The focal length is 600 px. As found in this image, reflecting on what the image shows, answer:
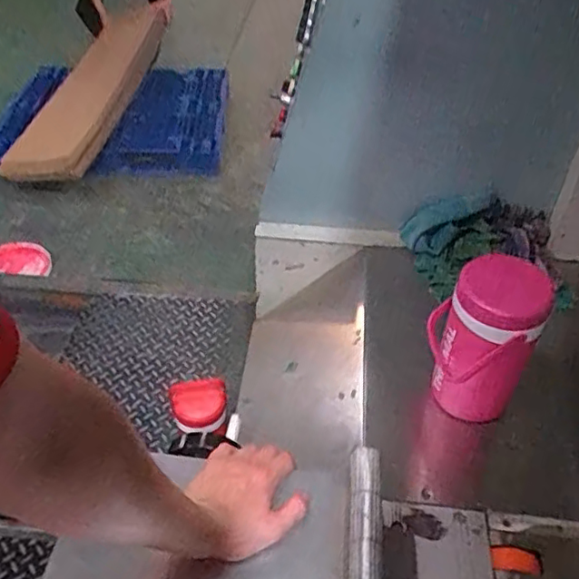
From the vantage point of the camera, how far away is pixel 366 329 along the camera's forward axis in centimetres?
113.5

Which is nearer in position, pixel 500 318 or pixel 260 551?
pixel 260 551

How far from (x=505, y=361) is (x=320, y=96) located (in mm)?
767

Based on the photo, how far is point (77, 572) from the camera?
58.2cm

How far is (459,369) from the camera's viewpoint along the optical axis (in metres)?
0.856

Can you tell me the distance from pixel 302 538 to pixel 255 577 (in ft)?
0.205

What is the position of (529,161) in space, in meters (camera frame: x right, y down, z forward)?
(0.402, -0.213, 1.003)

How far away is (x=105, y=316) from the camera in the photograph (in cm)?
201.6

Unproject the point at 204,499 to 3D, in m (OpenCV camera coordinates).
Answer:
(-0.088, 0.217, 0.620)

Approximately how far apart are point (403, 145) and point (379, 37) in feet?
0.760

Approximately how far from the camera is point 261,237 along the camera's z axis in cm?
130.6

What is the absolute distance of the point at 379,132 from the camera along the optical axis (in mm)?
1235

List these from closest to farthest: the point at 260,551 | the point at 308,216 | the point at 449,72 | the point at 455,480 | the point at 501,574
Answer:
the point at 260,551
the point at 501,574
the point at 449,72
the point at 455,480
the point at 308,216

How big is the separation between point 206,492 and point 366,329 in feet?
1.890

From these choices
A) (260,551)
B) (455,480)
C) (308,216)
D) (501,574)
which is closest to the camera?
(260,551)

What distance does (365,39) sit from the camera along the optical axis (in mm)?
1099

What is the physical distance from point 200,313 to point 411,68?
123.2 cm

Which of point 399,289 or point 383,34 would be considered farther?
point 399,289

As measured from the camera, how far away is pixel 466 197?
3.838 feet

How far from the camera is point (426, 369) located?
1.048 meters

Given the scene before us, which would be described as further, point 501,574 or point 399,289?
point 399,289

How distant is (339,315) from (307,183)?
0.448 m

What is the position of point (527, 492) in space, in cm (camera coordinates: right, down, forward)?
(42.5, 36.2, 106.8)
